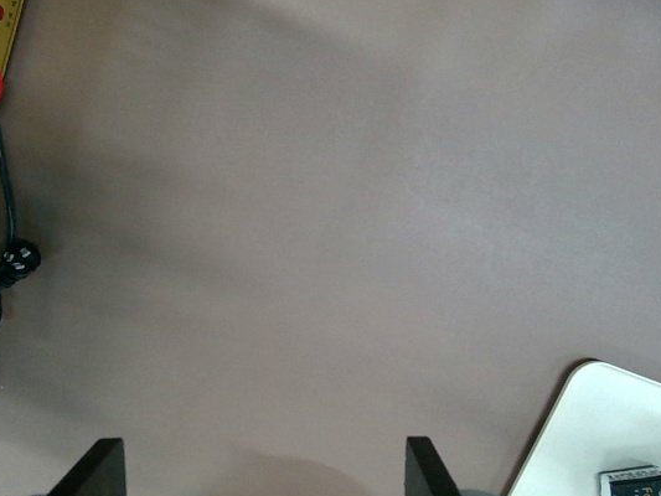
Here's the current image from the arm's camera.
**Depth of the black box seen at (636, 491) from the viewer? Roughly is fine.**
52 cm

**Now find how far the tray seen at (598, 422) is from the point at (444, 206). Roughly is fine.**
30 cm

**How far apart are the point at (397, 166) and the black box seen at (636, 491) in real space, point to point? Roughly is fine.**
44 cm

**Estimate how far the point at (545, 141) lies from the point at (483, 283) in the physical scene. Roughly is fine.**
16 cm

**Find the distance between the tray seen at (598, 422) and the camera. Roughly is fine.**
54 cm

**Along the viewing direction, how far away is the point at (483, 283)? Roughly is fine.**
52 cm

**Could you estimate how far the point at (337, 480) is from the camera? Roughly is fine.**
55 cm

